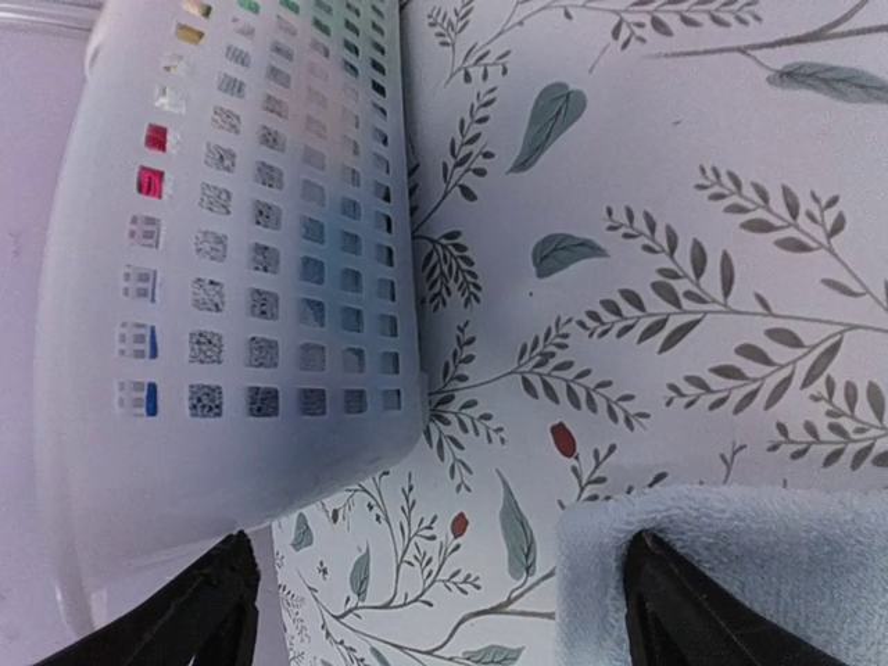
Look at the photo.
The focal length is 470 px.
the plain pale blue soft towel located at (799, 555) horizontal side vs hand:
Right.
move to the white floral-patterned table sheet located at (648, 176) in tool frame:
5cm to the right / 8cm up / 4cm forward.
